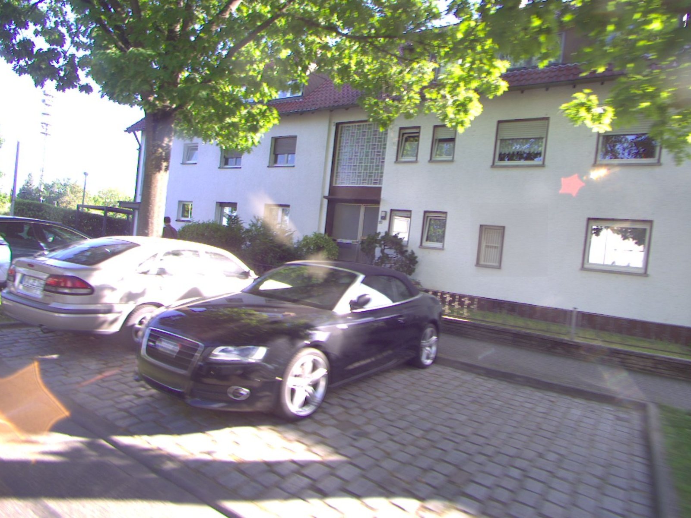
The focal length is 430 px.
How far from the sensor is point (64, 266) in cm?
518

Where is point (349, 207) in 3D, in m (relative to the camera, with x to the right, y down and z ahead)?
(0.17, -1.93, 16.68)

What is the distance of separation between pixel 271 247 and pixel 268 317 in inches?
398

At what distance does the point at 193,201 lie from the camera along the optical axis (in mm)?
21191

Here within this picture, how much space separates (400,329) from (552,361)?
3.23 metres

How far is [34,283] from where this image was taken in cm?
523

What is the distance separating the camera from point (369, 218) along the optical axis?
16.1 meters

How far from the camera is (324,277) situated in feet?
19.7

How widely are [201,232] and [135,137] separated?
1154 cm

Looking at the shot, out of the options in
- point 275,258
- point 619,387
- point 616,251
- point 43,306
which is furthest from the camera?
point 275,258

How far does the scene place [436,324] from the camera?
639 cm

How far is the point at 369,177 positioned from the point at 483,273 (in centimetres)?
565

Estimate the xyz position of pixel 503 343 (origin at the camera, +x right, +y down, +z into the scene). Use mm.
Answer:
(3014, 1552, 7930)

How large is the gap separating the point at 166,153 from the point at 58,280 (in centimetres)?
466

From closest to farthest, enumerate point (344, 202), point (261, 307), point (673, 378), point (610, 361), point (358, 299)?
point (261, 307) < point (358, 299) < point (673, 378) < point (610, 361) < point (344, 202)

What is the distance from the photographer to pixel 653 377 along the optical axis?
6434 millimetres

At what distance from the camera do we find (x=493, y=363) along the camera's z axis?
6.35 metres

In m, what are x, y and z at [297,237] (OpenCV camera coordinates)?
(-1.90, -0.82, 17.34)

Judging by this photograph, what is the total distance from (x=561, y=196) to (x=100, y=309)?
11.6 m

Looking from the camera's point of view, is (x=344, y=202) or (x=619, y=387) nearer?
(x=619, y=387)

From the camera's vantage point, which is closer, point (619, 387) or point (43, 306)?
point (43, 306)

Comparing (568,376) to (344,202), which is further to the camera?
(344,202)

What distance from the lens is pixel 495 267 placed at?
509 inches
